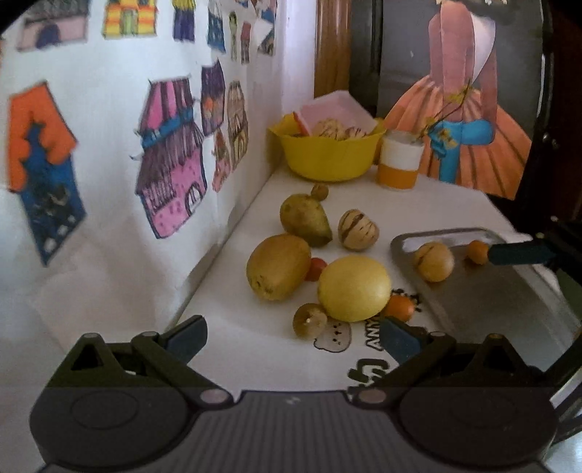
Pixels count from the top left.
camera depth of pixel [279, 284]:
21.6 centimeters
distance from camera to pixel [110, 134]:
10.9 centimeters
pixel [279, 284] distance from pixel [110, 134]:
16.4 centimeters
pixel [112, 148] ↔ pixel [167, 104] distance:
5.3 centimeters
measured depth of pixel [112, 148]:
11.4 centimeters
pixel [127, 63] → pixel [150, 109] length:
3.6 centimeters
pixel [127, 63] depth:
10.0 centimeters
